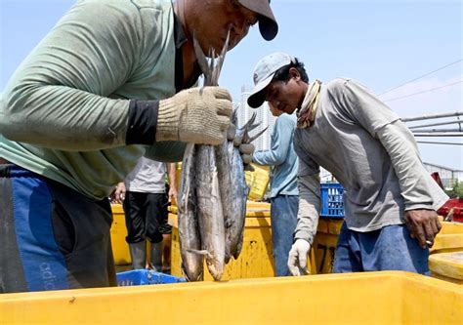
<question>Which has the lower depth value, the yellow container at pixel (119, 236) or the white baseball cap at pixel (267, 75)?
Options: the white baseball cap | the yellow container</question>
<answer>the white baseball cap</answer>
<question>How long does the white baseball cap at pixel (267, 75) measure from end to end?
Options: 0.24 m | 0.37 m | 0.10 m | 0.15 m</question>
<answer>0.24 m</answer>
